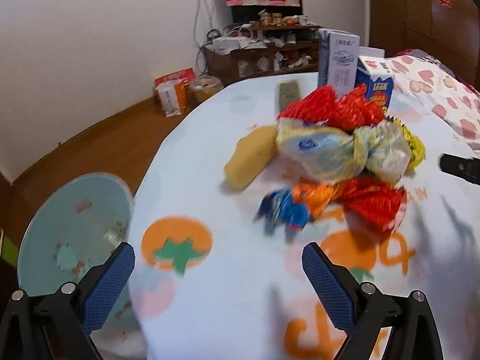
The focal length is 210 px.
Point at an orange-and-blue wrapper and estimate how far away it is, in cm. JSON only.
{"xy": [290, 205], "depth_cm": 16.4}
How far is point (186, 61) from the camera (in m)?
1.720
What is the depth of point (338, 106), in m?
0.176
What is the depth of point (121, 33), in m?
1.261
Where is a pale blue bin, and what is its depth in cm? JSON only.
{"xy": [78, 231], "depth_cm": 32.2}
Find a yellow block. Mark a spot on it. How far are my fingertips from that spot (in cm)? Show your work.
Where the fingertips would meet: at (217, 241), depth ≈ 13.1 cm
Yellow block: at (249, 159), depth ≈ 20.2 cm
Forward = object depth − fingertip depth = 20.2 − 13.1 = 7.1 cm
Right of the fingertips ≈ 3.0 cm
Down from the fingertips ≈ -6.1 cm
Distance = √(forward² + right² + down²) = √(7.1² + 3.0² + (-6.1)²) = 9.8 cm
